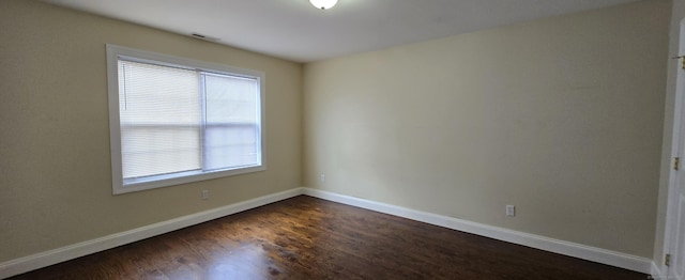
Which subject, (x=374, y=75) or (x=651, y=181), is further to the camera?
(x=374, y=75)

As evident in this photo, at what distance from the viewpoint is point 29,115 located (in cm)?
246

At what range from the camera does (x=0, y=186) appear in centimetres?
234

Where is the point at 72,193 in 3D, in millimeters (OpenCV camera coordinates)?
(-2542, 508, 2688)

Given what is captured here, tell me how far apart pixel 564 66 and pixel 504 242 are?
187 cm

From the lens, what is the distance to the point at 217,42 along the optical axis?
12.1ft

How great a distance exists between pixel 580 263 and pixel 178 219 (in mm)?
4243

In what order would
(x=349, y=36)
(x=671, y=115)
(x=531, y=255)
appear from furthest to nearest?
(x=349, y=36) > (x=531, y=255) > (x=671, y=115)

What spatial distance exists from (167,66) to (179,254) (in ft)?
6.90

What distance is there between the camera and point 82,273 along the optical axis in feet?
8.05

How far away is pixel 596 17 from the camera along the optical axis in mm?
2564

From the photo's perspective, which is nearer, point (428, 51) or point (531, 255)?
point (531, 255)

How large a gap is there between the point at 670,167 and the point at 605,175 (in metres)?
0.47

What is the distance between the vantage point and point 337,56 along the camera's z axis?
14.5 ft

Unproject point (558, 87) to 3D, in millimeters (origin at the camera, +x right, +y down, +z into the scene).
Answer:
(2084, -512, 2762)

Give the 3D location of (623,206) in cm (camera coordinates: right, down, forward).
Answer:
(247, 59, 251)

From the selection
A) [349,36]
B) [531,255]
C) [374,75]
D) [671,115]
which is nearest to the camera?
[671,115]

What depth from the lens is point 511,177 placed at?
306 centimetres

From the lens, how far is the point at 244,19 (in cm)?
288

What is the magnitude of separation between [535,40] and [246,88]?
362 cm

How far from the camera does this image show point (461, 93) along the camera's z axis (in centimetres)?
334

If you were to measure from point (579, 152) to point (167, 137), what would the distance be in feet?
14.3

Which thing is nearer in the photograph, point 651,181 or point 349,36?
point 651,181
